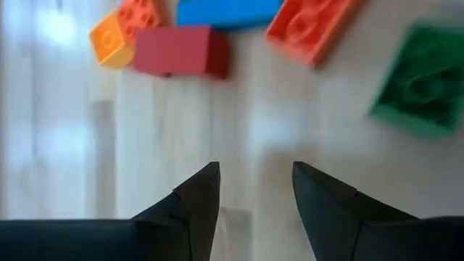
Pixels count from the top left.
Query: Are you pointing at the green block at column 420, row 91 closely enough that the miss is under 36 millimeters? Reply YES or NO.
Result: NO
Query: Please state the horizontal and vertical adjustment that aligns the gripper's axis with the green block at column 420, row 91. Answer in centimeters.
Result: The sideways and vertical offset from the gripper's axis to the green block at column 420, row 91 is 7.6 centimeters to the right and 3.6 centimeters up.
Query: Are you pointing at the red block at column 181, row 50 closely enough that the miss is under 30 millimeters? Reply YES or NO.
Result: NO
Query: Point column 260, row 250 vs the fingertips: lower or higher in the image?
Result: In the image, point column 260, row 250 appears lower than the fingertips.
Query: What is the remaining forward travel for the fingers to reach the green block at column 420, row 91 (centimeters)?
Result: Counting only the direction the gripper points, the green block at column 420, row 91 is ahead of the jaw tips by 1.1 centimeters.
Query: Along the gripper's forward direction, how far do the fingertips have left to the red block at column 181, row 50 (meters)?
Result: For the fingertips to be even with the red block at column 181, row 50, the arm must advance 0.060 meters.
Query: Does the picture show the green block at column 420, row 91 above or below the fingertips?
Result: In the picture, the green block at column 420, row 91 is above the fingertips.
